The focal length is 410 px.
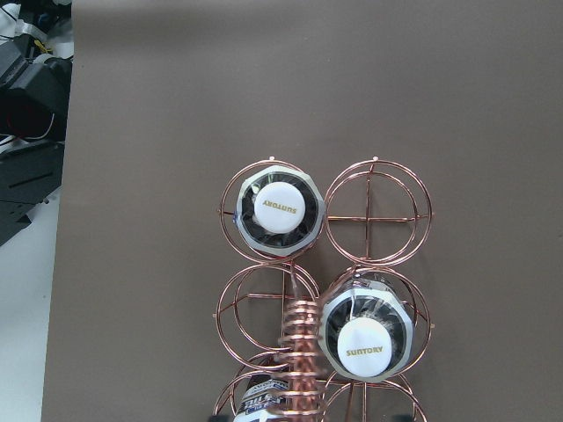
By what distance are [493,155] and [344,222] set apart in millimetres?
169

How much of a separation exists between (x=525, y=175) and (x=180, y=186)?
372 mm

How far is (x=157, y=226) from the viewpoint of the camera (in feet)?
1.56

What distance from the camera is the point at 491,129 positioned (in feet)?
1.41

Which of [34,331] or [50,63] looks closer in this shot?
[50,63]

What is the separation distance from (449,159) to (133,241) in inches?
14.39

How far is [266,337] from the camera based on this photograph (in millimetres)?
449

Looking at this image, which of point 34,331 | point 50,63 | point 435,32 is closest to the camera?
point 435,32

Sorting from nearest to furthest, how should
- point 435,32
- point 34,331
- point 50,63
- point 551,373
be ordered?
point 551,373 → point 435,32 → point 50,63 → point 34,331

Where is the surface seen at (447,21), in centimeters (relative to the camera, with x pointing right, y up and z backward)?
(18.0, 20.9, -44.3)

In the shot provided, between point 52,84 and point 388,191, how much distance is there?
16.75 inches

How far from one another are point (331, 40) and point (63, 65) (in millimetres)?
356

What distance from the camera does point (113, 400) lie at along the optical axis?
0.47m

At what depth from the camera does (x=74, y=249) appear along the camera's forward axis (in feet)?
1.60

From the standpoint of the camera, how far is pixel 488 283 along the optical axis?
0.42 metres

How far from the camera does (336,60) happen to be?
0.46 meters

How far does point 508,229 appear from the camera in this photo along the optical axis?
0.42 m

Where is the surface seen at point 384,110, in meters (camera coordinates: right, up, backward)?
(0.112, 0.113, -0.447)

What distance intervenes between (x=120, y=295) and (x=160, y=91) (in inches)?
9.61

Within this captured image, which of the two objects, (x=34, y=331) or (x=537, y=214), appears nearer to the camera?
(x=537, y=214)

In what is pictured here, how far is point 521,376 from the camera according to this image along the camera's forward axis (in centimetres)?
40.9

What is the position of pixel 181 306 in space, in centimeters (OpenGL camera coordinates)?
(-11.4, -10.6, -46.5)

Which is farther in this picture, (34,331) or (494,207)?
(34,331)
